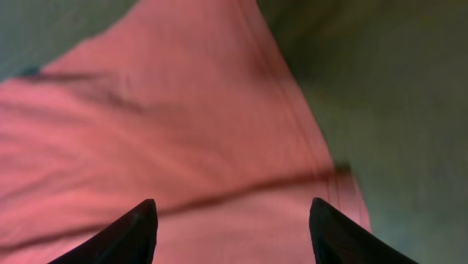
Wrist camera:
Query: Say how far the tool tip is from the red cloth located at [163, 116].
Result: approx. 14.7 centimeters
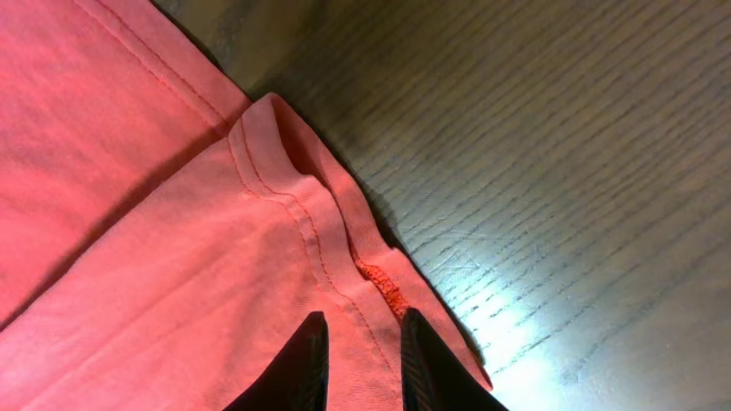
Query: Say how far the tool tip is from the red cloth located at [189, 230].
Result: approx. 8.8 centimeters
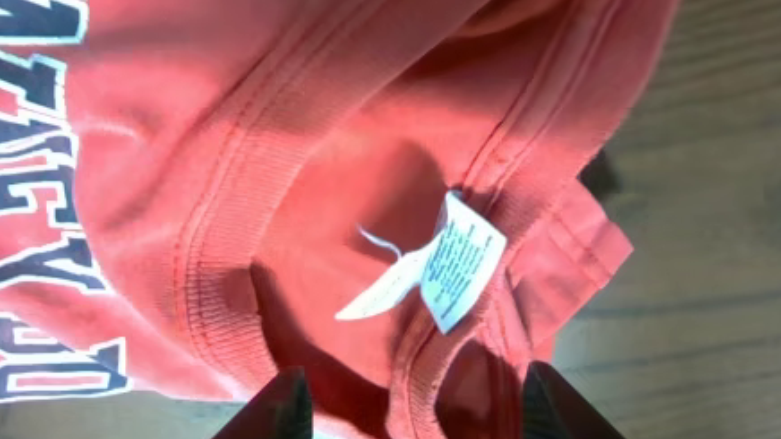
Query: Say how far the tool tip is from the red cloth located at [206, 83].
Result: approx. 7.4 centimeters
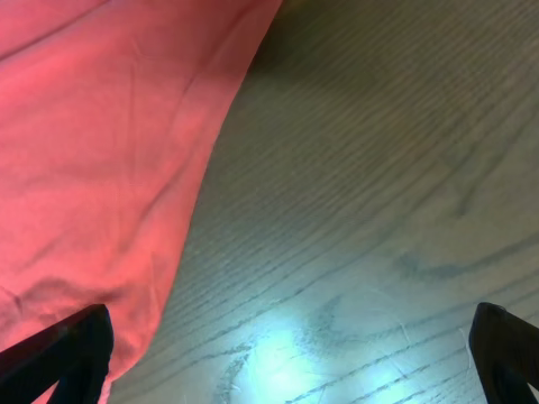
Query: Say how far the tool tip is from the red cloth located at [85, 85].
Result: approx. 23.2 centimeters
